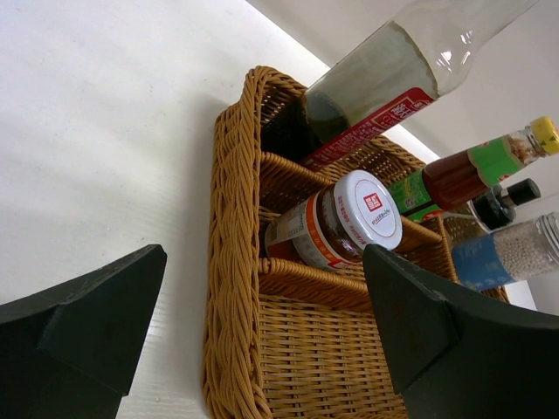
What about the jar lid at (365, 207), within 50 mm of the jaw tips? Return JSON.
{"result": false}

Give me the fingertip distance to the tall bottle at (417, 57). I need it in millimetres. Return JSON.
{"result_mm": 163}

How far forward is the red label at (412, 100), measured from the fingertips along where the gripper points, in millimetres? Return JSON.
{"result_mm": 120}

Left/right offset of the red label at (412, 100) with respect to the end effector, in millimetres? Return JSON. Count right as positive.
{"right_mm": 98}

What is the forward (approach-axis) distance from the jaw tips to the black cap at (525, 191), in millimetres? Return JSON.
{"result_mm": 173}

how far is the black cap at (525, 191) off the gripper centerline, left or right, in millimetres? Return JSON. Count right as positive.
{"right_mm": 283}

